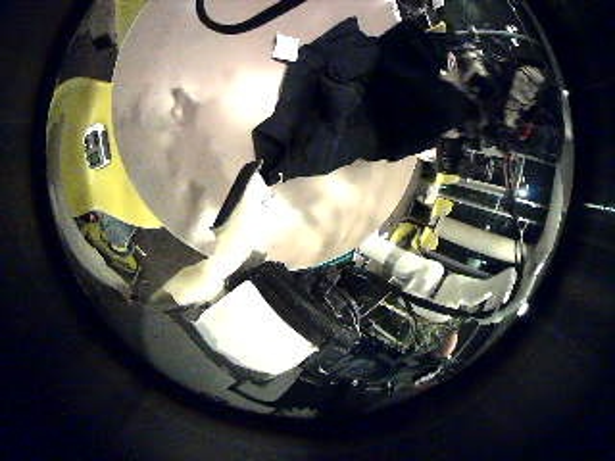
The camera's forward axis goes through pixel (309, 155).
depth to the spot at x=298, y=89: 22 cm
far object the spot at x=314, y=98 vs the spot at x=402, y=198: the spot at x=402, y=198
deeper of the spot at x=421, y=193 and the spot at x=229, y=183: the spot at x=421, y=193
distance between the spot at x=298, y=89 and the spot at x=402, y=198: 267 cm
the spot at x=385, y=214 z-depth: 43 cm
